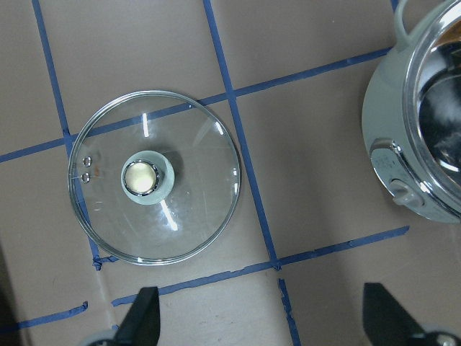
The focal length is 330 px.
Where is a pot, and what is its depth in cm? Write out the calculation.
Pixel: (412, 104)
Endpoints: (411, 31), (411, 210)
Size in the image = 210 − 31 = 179 px
Actual size ≈ 19.1 cm
Distance = focal length × actual size / size in the image = 330 × 19.1 / 179 = 35.2 cm
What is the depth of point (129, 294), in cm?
46.2
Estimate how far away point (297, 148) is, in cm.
45.0
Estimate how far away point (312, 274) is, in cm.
44.8
